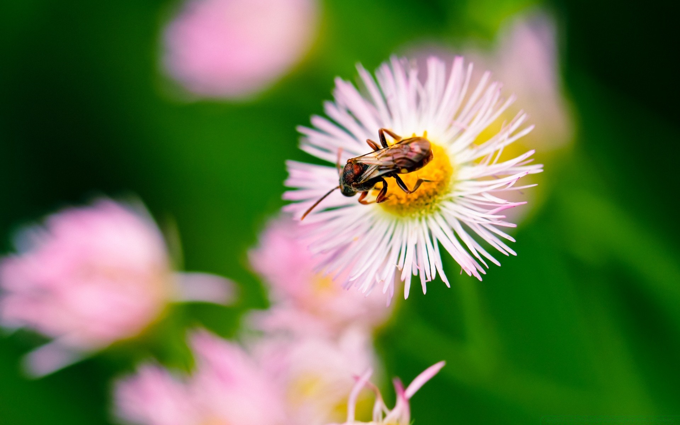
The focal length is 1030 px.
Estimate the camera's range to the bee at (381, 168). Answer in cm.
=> approximately 8.6 centimetres
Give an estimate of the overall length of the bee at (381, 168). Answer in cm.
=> approximately 1.2 centimetres
